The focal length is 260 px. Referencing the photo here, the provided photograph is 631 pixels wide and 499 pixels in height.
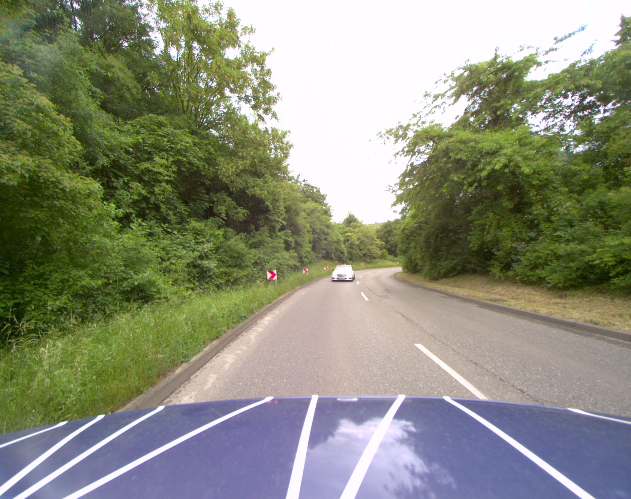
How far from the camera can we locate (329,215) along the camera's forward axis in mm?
49506

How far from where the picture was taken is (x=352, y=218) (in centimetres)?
6300

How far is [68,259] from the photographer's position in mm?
4559

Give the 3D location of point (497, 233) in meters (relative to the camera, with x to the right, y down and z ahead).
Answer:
(7.41, -0.63, 10.51)

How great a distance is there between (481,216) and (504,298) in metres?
3.73

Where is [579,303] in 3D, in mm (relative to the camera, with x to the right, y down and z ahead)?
(7562, 1569, 7239)

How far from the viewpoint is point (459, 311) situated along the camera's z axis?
26.8 feet

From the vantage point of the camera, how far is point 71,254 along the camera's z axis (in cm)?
404

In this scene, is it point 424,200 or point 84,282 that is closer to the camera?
point 84,282

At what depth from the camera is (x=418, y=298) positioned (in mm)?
11477

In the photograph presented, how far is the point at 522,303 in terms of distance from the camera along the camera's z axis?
28.4ft

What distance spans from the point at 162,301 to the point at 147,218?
10.7 ft

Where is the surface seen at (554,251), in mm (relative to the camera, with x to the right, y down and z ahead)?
(6952, 71, 7474)

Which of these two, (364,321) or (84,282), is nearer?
(84,282)

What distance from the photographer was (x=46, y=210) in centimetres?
348

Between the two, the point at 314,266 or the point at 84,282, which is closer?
the point at 84,282

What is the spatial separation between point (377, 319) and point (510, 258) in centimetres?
710

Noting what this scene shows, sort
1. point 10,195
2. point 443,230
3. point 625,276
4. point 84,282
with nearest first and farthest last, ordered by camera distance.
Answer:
point 10,195 → point 84,282 → point 625,276 → point 443,230

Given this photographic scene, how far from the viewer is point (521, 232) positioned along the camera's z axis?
1002cm

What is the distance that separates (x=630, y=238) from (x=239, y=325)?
407 inches

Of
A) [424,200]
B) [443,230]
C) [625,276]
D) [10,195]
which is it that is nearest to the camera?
[10,195]

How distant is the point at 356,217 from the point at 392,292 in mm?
50259

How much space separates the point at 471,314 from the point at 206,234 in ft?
33.7
